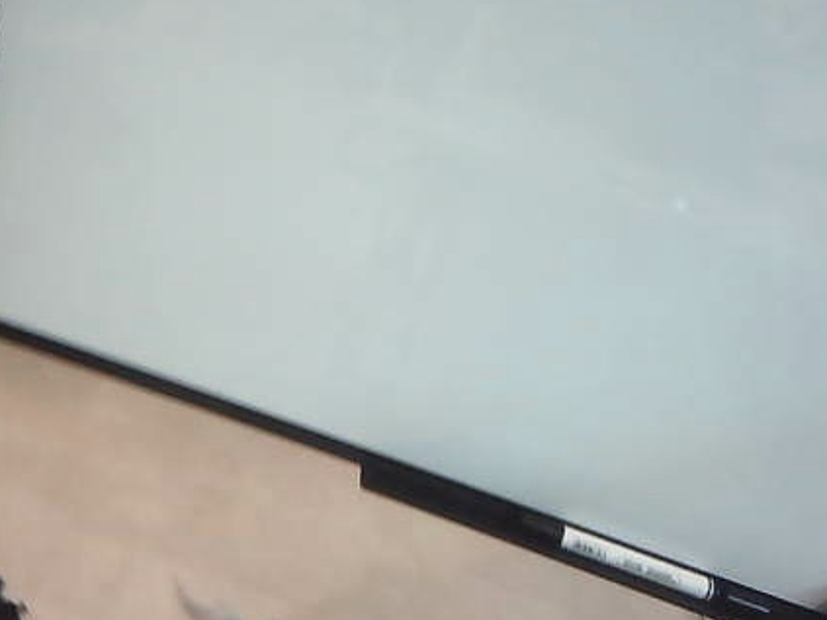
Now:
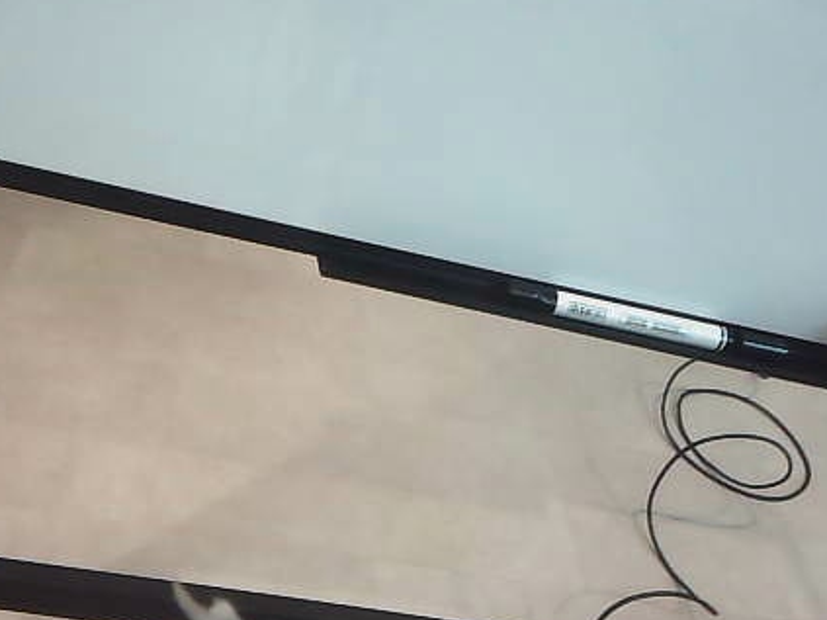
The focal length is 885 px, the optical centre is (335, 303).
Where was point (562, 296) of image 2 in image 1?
[568, 531]
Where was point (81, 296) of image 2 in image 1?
[157, 414]
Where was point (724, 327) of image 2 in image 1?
[712, 580]
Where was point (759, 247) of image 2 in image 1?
[745, 516]
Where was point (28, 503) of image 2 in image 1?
[79, 610]
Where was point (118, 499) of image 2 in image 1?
[160, 618]
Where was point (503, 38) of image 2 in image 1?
[530, 324]
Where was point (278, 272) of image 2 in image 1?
hidden
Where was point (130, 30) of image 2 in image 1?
[235, 281]
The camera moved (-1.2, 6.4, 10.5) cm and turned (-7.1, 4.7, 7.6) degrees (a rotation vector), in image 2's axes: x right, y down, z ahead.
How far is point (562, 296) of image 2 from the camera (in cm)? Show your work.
Match in image 1: (568, 531)
Lens distortion: small
With the camera's turn undone = (568, 531) rotated by (7.1, -4.7, -7.6) degrees = (508, 388)
Disparity in y = 388 − 296 = 92 px
Pixels from centre = 388 − 303 = 85 px
Depth = (focal length × move down − pixels from centre × move ahead) / disparity = (885 × 6.4 − 85 × 10.5) / 92 = (5664 − 892.5) / 92 = 4771.5 / 92 = 51.9 cm
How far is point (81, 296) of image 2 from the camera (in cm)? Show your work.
Match in image 1: (157, 414)
Lens distortion: small
With the camera's turn undone = (157, 414) rotated by (7.1, -4.7, -7.6) degrees = (92, 333)
Disparity in y = 333 − 296 = 37 px
Pixels from centre = 333 − 303 = 30 px
Depth = (focal length × move down − pixels from centre × move ahead) / disparity = (885 × 6.4 − 30 × 10.5) / 37 = (5664 − 315) / 37 = 5349 / 37 = 144.6 cm
